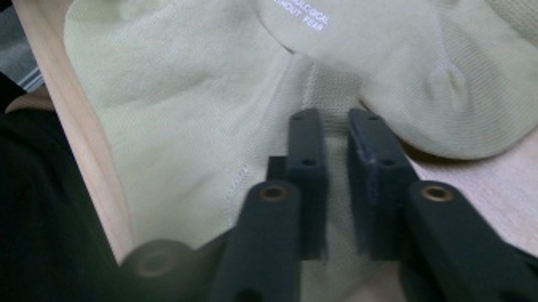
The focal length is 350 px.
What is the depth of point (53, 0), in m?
0.193
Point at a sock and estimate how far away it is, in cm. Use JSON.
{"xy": [197, 87], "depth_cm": 12.5}
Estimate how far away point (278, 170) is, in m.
0.082
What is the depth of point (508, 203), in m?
0.096
